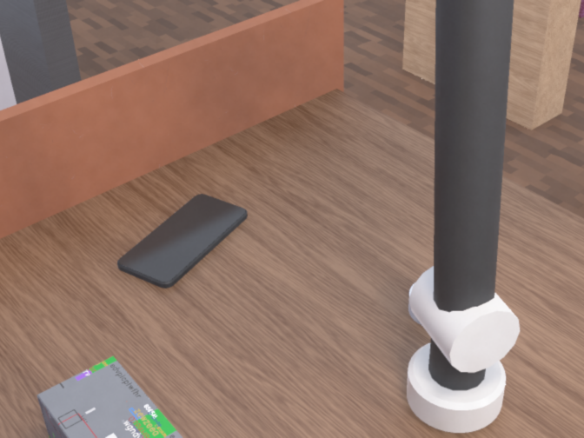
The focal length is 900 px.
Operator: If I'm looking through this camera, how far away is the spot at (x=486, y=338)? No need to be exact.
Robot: Seen from the camera, the spot at (x=486, y=338) lies at a depth of 67 cm.
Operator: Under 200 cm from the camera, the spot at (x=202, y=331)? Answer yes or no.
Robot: yes
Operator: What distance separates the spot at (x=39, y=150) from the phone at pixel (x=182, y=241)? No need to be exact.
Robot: Measured point to point, the spot at (x=39, y=150) and the phone at pixel (x=182, y=241) are 18 cm apart.
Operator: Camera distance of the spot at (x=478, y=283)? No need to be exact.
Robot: The spot at (x=478, y=283) is at a depth of 65 cm.
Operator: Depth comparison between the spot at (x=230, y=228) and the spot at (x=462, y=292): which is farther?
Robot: Between the spot at (x=230, y=228) and the spot at (x=462, y=292), the object deeper in the scene is the spot at (x=230, y=228).
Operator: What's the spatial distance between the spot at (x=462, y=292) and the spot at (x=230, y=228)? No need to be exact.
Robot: The spot at (x=462, y=292) and the spot at (x=230, y=228) are 35 cm apart.
